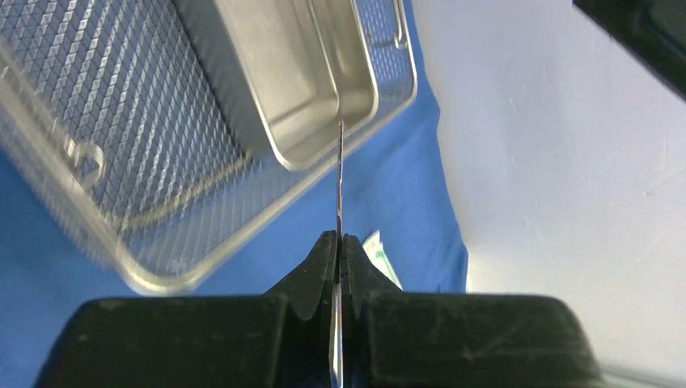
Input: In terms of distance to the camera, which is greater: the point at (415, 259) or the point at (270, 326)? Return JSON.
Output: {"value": "point at (415, 259)"}
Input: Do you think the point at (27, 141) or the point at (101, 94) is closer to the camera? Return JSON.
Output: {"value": "point at (27, 141)"}
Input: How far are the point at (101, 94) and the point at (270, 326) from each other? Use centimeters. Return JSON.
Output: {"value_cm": 21.9}
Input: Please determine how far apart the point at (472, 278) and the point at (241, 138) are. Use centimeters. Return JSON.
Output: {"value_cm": 67.4}
